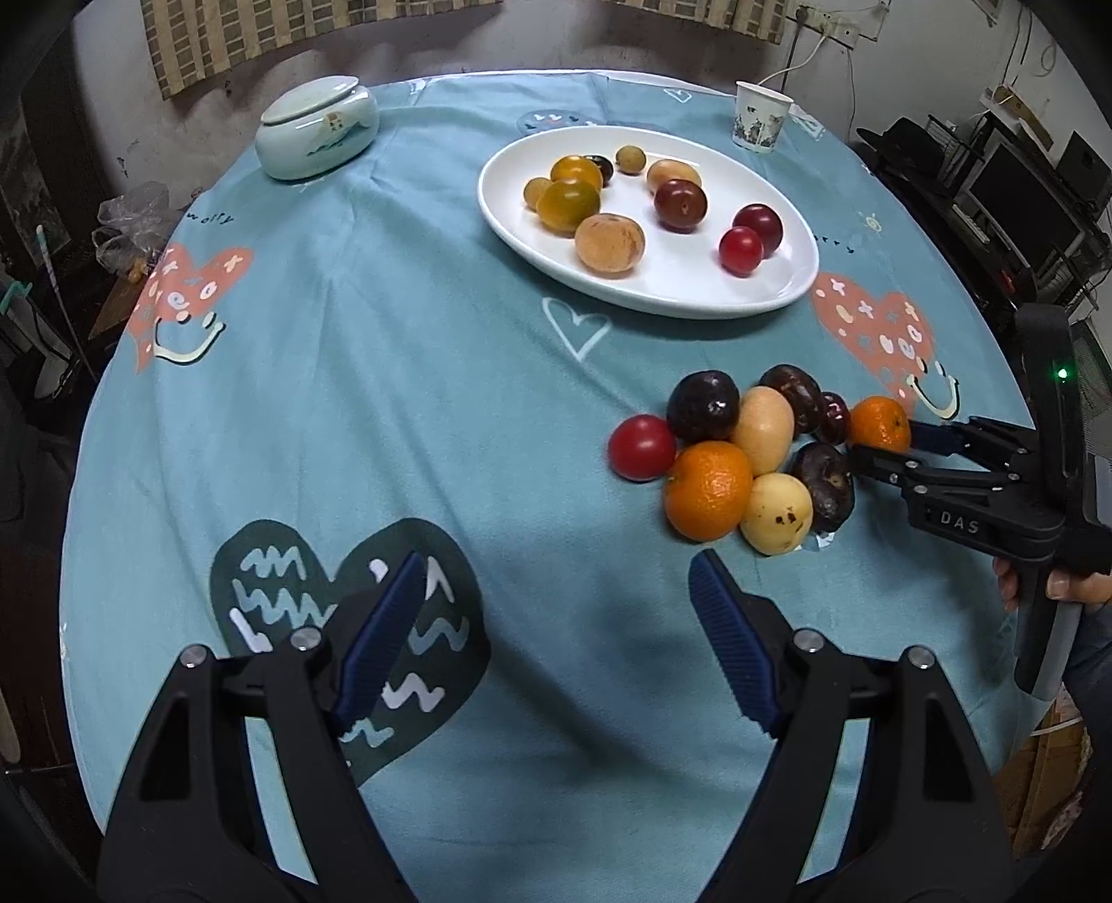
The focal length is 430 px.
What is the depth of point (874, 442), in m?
0.195
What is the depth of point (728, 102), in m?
0.440
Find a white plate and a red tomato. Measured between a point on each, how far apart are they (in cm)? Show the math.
White plate: at (677, 280), depth ≈ 25.8 cm
Red tomato: at (643, 446), depth ≈ 18.7 cm
Offset across the image ≈ 11.6 cm
Depth offset = 25.8 - 18.7 = 7.1 cm
Distance = √(offset across the image² + depth offset²) = √(11.6² + 7.1²) = 13.6 cm
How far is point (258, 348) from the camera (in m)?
0.221
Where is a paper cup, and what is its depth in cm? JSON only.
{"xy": [762, 108], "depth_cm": 33.1}
